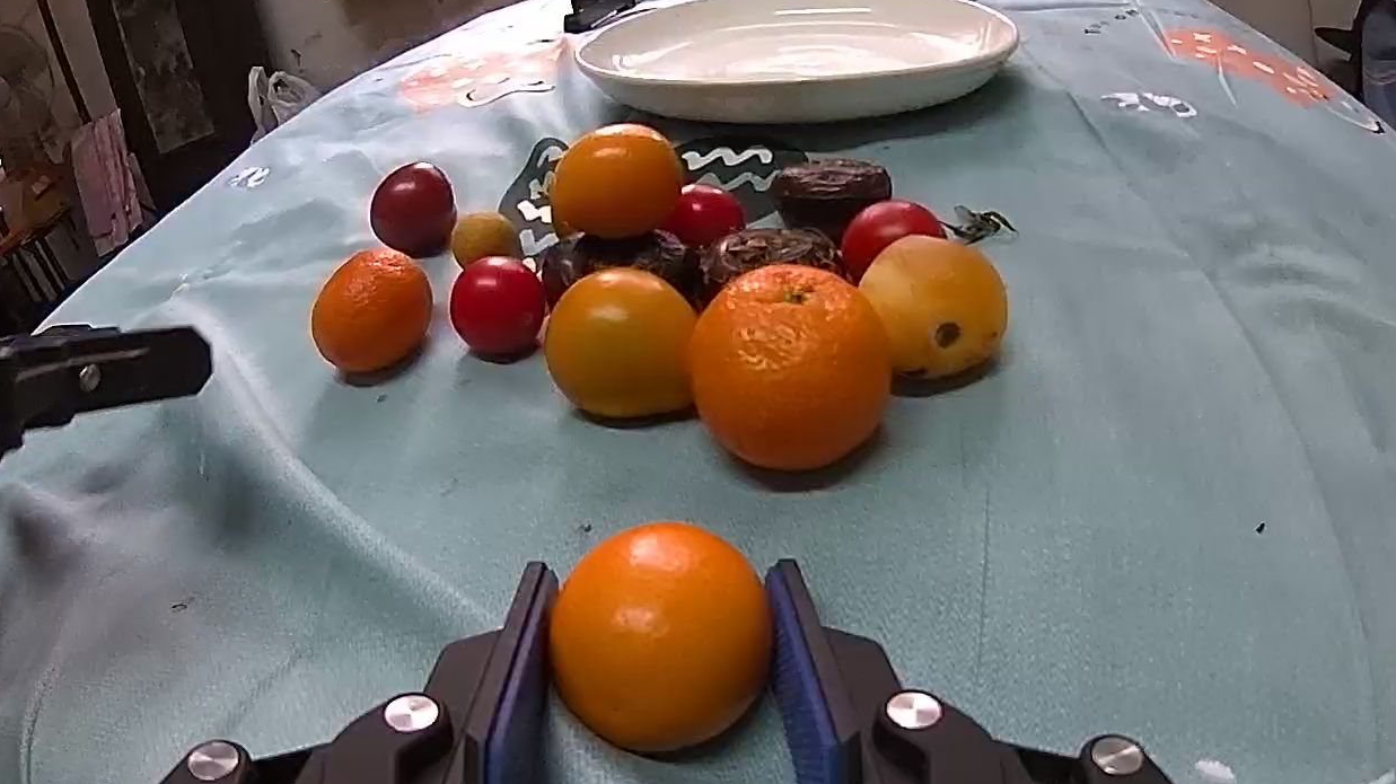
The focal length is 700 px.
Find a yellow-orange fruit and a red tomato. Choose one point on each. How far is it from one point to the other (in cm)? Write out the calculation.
Yellow-orange fruit: pixel (622, 344), depth: about 16.3 cm
Red tomato: pixel (498, 305), depth: about 20.1 cm
Gap in the image plane: about 4.3 cm
Depth gap = 20.1 - 16.3 = 3.8 cm
Distance = sqrt(gap in the image plane^2 + depth gap^2) = sqrt(4.3^2 + 3.8^2) = 5.7 cm
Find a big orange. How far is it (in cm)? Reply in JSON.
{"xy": [789, 364], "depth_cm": 13.7}
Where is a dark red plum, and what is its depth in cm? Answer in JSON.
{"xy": [413, 209], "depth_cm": 27.2}
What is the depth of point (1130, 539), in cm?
11.8
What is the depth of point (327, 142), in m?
0.471
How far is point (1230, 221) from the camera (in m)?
0.185
